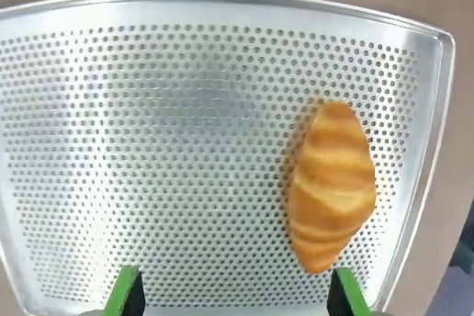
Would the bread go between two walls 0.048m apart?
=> No
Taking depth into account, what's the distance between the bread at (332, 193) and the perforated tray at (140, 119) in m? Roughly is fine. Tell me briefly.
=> approx 0.15m
